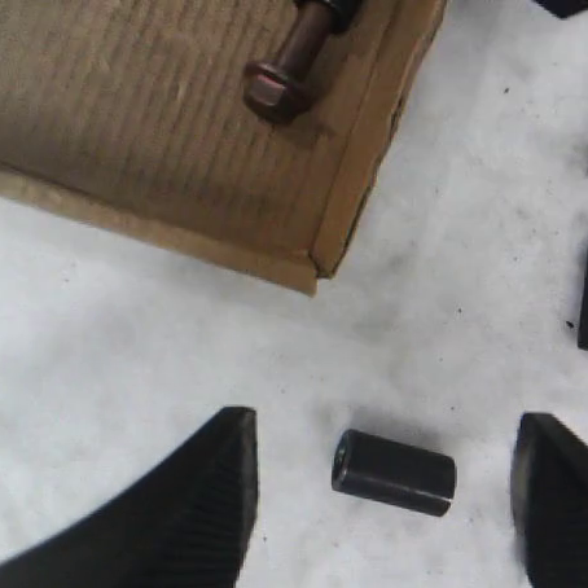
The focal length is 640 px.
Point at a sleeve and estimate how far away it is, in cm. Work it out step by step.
Pixel: (394, 473)
Opposite edges: (335, 457), (453, 489)
Size in pixels = √((453 − 335)² + (489 − 457)²) = 122 px
Real size ≈ 3.5 cm
Depth = focal length × real size / size in pixels = 640 × 3.5 / 122 = 18.4 cm
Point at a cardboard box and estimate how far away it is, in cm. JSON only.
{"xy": [122, 128], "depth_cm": 17.4}
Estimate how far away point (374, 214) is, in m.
0.190
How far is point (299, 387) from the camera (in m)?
0.186
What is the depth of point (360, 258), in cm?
18.9
